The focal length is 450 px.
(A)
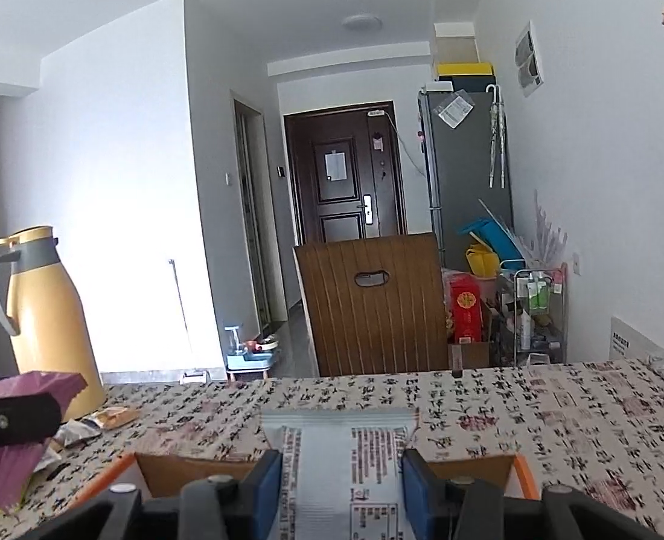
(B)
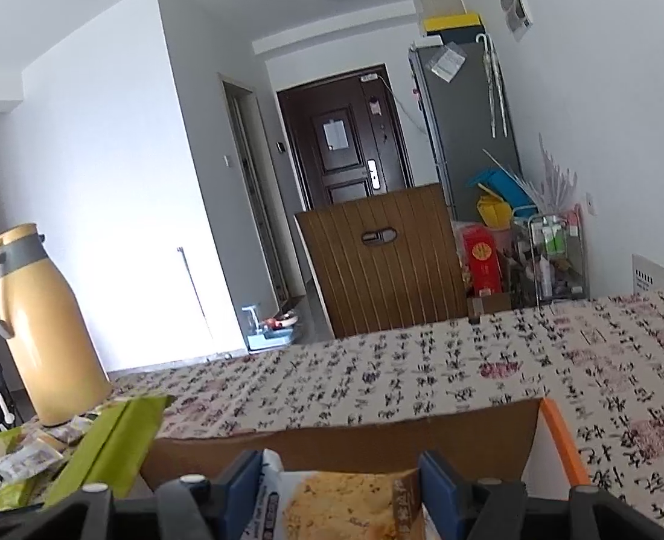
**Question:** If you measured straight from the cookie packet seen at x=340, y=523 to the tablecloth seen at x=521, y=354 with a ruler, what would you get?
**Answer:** 1.3 feet.

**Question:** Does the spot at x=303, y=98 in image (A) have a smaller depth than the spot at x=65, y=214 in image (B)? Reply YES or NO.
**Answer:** NO.

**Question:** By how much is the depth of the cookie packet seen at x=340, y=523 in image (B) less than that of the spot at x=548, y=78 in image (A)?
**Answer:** 5.5 feet.

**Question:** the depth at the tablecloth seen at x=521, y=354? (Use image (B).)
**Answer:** 1.5 feet.

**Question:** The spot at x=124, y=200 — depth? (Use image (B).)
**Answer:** 9.1 feet.

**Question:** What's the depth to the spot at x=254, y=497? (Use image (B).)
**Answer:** 0.4 feet.

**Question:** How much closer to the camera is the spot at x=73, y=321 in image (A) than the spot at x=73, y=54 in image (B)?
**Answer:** 6.5 feet.

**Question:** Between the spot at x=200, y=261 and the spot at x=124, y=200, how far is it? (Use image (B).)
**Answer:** 2.3 feet.

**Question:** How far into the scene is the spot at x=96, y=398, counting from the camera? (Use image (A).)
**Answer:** 2.1 feet.

